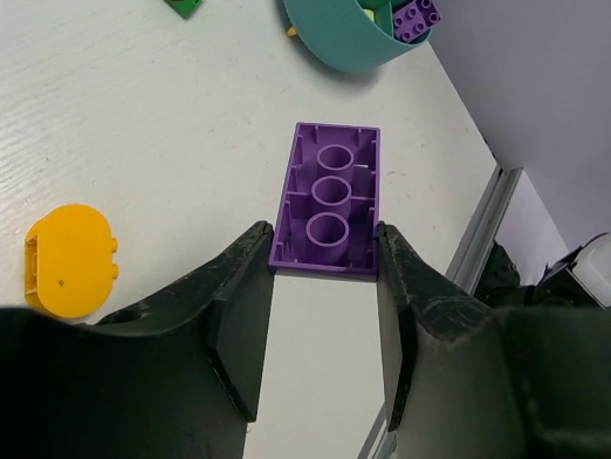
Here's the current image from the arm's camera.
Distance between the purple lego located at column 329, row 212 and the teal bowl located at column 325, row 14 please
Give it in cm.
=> roughly 31.2 centimeters
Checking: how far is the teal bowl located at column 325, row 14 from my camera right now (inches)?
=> roughly 16.4 inches
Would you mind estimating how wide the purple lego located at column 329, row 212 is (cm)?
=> roughly 3.2 centimeters
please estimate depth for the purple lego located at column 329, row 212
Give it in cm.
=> roughly 15.2 centimeters
